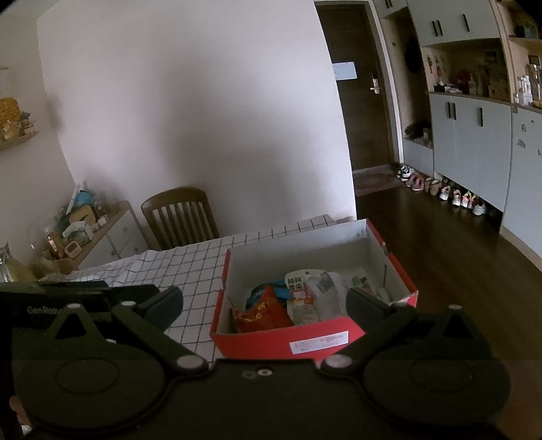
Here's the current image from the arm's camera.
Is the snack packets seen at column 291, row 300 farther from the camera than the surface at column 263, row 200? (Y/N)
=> N
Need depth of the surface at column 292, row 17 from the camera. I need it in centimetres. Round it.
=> 89cm
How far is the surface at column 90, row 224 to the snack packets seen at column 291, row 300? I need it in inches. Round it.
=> 48in
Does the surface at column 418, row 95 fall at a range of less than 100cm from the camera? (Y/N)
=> N
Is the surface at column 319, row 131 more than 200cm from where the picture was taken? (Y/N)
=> N
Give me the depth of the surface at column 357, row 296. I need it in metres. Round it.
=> 0.11m
